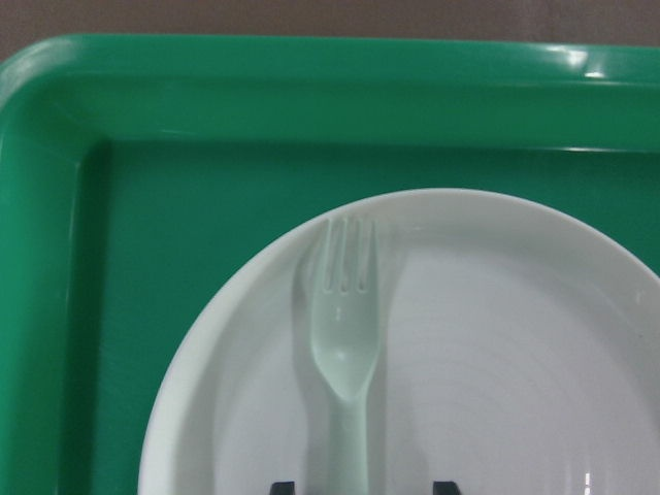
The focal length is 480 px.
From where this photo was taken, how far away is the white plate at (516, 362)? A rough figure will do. The depth is 16 cm.
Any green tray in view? Yes.
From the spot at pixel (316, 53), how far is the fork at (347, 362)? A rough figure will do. They're about 10 cm apart.
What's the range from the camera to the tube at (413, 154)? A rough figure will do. I can't see the tube here.
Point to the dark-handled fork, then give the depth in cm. I can't spot any dark-handled fork.
